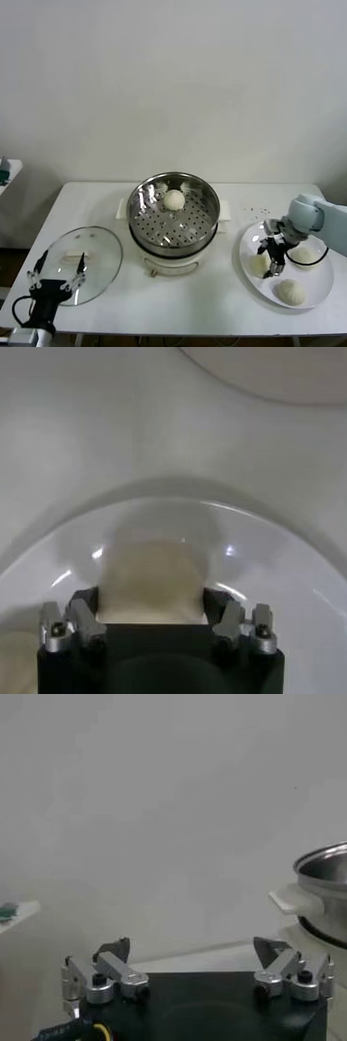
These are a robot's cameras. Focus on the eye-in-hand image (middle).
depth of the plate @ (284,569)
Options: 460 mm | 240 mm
240 mm
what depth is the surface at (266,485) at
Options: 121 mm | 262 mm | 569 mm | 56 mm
262 mm
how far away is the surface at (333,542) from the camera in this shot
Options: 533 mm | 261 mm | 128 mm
261 mm
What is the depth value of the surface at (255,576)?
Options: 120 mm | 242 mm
242 mm
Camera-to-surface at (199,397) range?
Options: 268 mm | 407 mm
268 mm
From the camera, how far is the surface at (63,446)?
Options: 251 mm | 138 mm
251 mm
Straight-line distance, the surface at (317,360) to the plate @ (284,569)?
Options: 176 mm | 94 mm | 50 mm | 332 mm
176 mm
